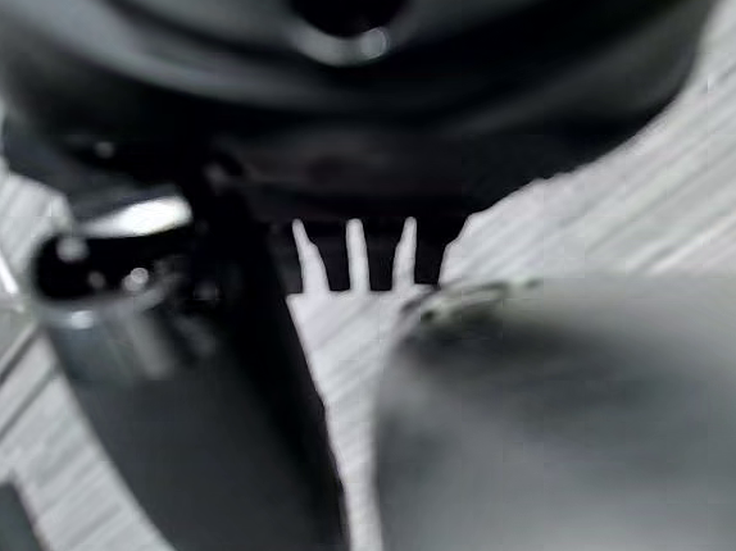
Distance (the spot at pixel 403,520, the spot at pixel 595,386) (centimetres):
4.5
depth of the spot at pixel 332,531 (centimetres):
7.7
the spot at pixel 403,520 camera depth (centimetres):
7.4
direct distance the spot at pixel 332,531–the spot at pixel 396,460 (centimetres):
1.9
